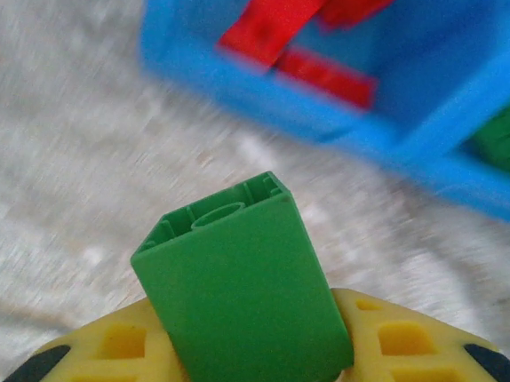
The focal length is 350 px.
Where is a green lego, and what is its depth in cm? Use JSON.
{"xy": [228, 269], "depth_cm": 6.6}
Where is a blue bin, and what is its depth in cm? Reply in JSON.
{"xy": [449, 51], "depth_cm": 17.6}
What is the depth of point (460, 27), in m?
0.174
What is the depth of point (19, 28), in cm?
19.7
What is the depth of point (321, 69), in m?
0.221
